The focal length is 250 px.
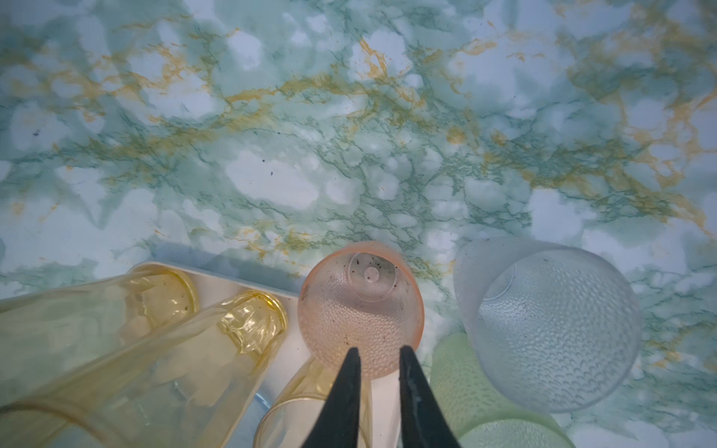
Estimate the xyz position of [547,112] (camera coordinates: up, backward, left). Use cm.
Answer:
(7.9, -20.2, -13.5)

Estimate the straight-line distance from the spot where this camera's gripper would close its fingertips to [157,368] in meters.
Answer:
0.11

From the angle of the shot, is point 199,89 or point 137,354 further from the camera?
point 199,89

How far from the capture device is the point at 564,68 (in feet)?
0.65

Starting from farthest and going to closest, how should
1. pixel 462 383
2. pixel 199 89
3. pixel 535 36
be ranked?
pixel 199 89 → pixel 535 36 → pixel 462 383

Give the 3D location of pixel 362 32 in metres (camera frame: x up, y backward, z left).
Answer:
(0.143, -0.207, 0.014)

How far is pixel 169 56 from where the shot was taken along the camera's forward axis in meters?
0.22

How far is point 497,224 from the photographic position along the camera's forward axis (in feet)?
0.69

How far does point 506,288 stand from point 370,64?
20.9 cm

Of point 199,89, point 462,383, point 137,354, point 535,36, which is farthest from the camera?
point 199,89

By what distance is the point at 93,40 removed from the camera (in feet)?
0.73

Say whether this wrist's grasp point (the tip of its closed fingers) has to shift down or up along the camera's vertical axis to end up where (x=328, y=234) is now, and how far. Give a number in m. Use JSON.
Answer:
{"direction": "up", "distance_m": 0.036}

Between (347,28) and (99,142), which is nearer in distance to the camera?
(347,28)

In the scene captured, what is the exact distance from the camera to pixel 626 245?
20.7cm

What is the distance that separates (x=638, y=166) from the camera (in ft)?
0.66

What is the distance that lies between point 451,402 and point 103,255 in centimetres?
32.6

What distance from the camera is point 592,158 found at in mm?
203

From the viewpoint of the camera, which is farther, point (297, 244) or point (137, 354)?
point (297, 244)

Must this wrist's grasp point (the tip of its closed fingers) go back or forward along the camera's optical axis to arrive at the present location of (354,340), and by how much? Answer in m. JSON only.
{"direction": "forward", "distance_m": 0.082}

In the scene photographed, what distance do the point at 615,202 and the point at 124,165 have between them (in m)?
0.43

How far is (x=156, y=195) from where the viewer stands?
0.755 ft

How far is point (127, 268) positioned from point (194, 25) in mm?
217

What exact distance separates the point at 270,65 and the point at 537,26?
218 millimetres

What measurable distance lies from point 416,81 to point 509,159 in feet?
0.32

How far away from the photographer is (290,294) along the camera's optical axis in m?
0.22

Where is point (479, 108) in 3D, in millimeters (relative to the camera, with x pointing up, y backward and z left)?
(83, -205, -82)

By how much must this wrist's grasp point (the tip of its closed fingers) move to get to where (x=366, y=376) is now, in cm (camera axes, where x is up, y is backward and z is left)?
(-3.7, -5.3, 0.6)
